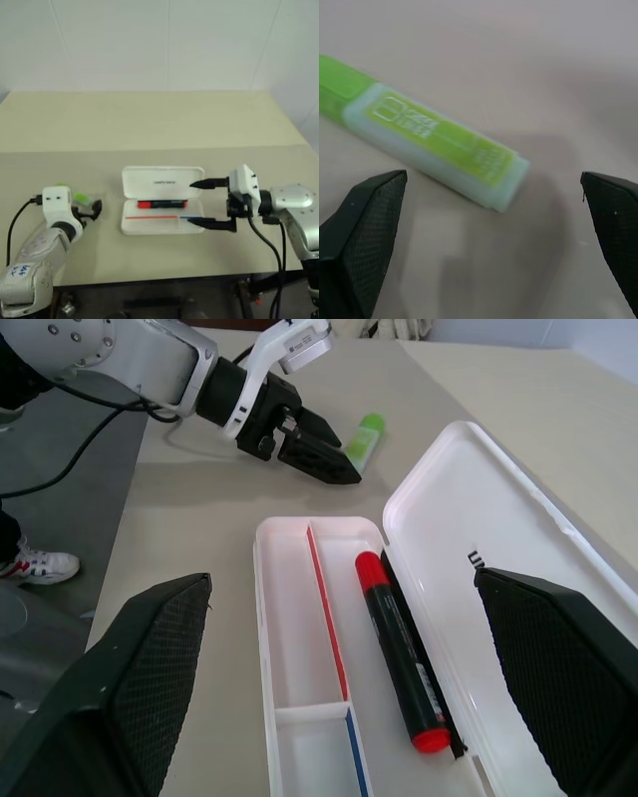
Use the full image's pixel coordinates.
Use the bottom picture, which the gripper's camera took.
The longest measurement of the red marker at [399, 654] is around 5 in.
